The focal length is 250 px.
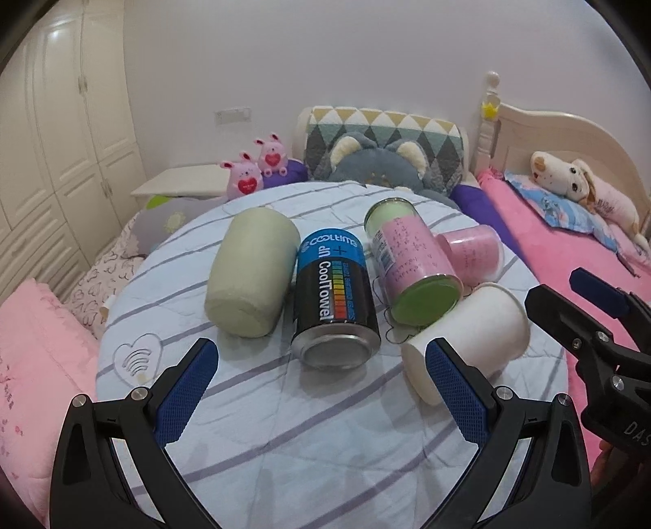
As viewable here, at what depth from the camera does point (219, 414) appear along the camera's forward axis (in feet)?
0.52

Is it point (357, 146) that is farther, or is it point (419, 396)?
point (357, 146)

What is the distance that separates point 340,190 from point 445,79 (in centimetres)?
93.1

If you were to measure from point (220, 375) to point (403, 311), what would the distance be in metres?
0.16

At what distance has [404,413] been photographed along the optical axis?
0.16 metres

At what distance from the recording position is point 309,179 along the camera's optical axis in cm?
101.7

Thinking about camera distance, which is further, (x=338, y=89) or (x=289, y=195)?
(x=338, y=89)

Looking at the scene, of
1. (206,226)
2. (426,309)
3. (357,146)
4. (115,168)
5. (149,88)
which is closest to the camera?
(426,309)

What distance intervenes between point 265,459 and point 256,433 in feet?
0.07

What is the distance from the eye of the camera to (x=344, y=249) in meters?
0.21

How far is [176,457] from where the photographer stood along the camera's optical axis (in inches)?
4.86

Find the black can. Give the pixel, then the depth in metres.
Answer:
[333,300], 0.168 metres

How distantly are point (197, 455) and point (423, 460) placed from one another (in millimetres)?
163

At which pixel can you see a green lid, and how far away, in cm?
(427, 302), 19.5 cm

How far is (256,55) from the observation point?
2.959 ft

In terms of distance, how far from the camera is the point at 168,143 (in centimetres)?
135.3

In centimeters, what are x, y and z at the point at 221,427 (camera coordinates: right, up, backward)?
(-7.3, -12.0, -14.9)

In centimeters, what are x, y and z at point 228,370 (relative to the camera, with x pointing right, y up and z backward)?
(-7.7, -8.7, -18.8)

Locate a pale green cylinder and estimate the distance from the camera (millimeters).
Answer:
[250, 280], 189 millimeters

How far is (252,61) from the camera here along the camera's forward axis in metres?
0.93
